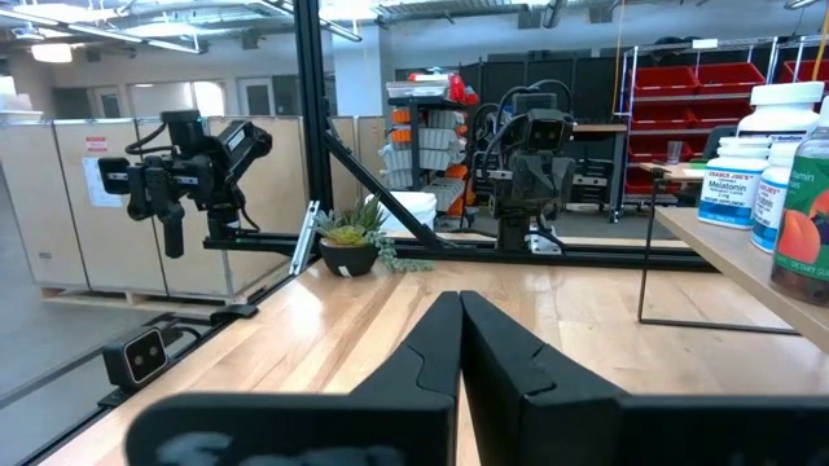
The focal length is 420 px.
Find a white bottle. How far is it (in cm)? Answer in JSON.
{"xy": [781, 154], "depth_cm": 31.3}
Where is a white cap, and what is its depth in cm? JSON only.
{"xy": [798, 92], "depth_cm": 37.3}
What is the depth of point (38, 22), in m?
4.504
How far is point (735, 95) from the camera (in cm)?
366.2
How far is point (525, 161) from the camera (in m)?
0.549
